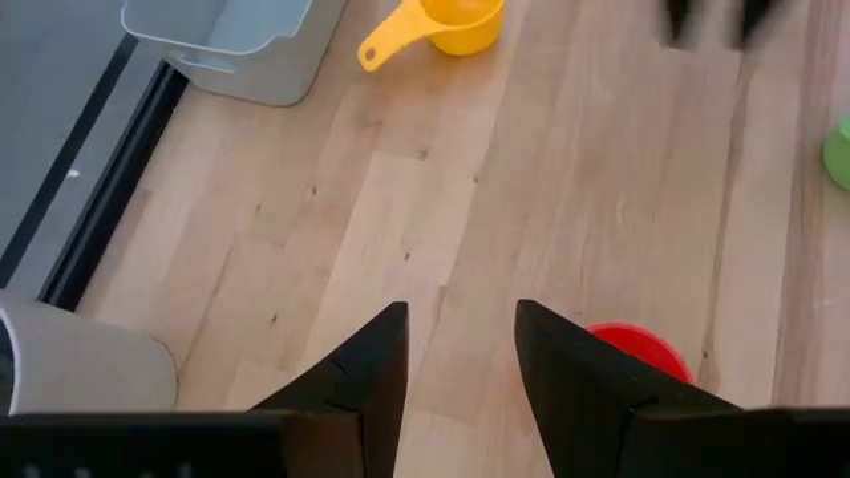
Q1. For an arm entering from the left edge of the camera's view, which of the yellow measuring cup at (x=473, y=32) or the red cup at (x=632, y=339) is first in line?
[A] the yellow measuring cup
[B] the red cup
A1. [A]

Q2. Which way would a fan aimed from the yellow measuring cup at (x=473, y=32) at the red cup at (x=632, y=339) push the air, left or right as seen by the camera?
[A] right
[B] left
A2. [A]

